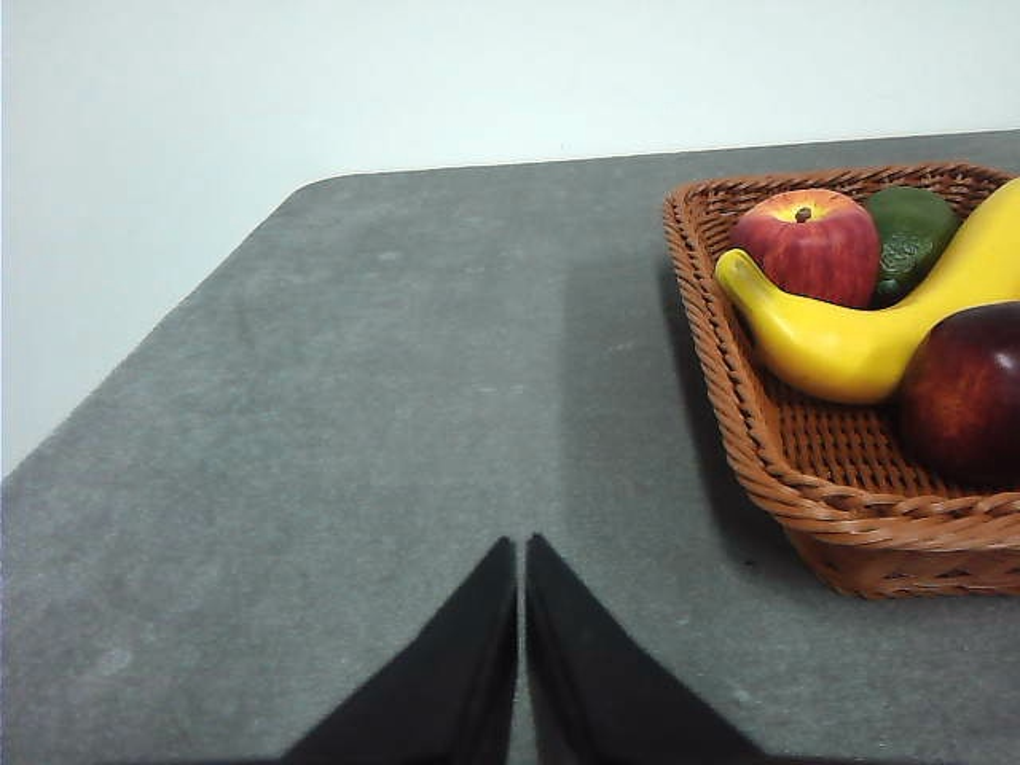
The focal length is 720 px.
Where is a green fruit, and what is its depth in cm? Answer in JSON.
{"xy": [909, 233], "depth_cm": 36.1}
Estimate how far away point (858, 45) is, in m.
0.64
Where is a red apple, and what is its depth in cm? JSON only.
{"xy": [804, 246], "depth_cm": 32.4}
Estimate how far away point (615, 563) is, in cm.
27.0
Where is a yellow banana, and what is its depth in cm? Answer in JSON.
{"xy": [869, 327], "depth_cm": 29.6}
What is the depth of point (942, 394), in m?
0.26
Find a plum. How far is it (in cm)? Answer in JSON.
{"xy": [966, 392], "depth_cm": 25.2}
